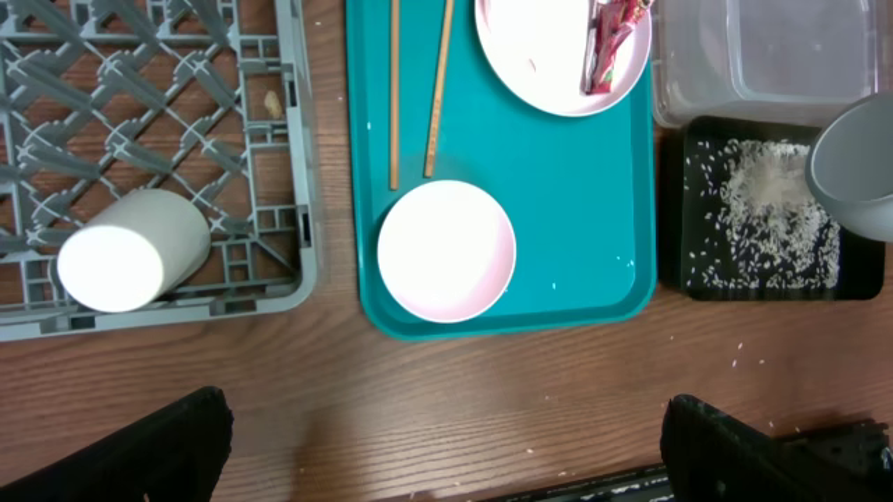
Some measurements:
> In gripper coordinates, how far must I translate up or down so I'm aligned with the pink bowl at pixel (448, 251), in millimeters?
Down: 109 mm.
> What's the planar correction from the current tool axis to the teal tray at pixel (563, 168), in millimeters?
Right: 115 mm; down: 53 mm.
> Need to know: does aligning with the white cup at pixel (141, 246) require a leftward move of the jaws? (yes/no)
Yes.
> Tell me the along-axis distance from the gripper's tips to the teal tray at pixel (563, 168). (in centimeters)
Approximately 37.6 cm.
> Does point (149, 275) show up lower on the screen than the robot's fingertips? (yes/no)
No.
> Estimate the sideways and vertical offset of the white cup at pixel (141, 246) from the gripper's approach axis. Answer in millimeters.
Left: 184 mm; down: 44 mm.
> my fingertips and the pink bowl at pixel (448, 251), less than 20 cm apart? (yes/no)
No.
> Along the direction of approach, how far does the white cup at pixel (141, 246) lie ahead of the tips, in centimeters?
Approximately 17.4 cm.
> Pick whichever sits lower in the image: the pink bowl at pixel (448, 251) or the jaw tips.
The jaw tips.
